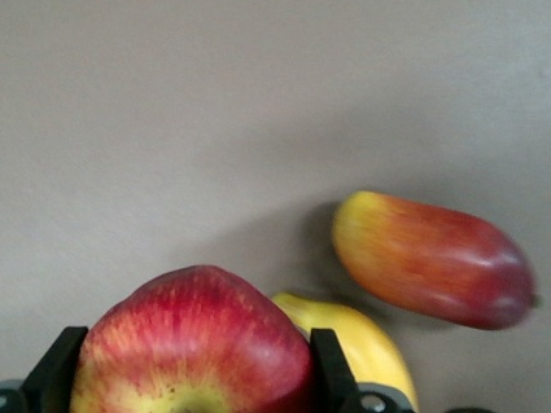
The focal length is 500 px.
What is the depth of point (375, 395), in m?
0.11
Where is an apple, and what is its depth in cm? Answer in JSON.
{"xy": [193, 370], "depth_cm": 12.4}
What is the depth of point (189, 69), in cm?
34.1
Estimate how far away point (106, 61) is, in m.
0.34
